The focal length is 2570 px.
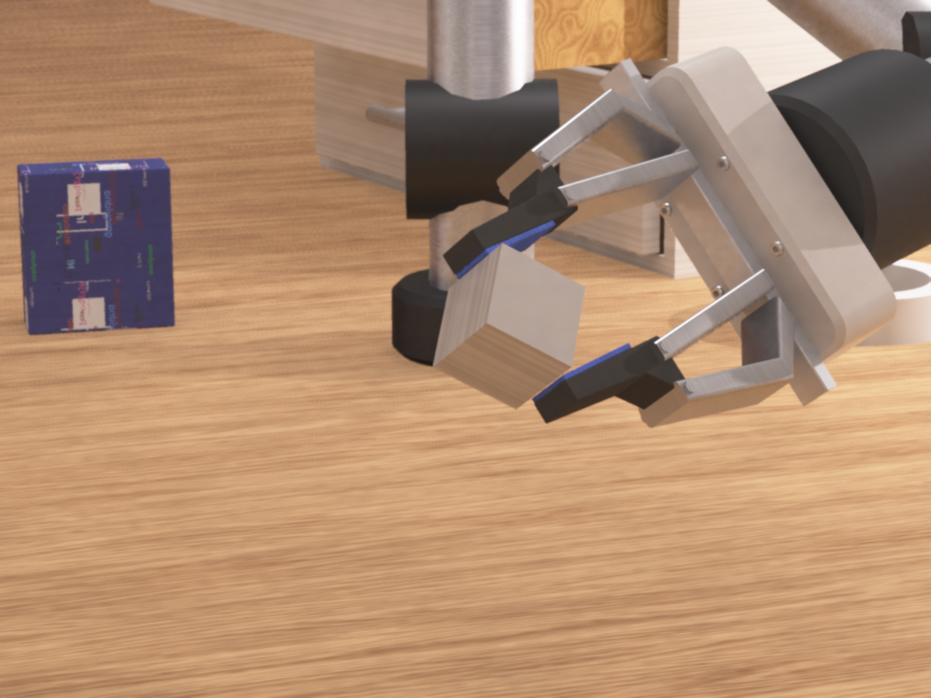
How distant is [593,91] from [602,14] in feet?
0.247

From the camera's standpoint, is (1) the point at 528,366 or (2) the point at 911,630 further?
(2) the point at 911,630

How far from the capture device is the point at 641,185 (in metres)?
0.848

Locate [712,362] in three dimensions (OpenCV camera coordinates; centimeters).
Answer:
(12.1, 0.7, 126.2)

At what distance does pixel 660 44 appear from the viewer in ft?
4.671

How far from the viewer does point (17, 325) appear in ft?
4.398

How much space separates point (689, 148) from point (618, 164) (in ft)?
1.904

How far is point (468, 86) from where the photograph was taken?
4.056 feet

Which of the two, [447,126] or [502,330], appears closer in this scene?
[502,330]

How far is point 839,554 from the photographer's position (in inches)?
38.63

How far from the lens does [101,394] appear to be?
1.208 metres

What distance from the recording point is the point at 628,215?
145.1 centimetres

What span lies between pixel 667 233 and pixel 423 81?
0.787 feet

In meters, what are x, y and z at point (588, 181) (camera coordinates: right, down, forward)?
(0.040, -0.054, 0.833)

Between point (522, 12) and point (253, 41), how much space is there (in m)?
1.210

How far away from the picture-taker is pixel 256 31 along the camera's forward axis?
2499 millimetres

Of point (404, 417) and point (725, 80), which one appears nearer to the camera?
point (725, 80)
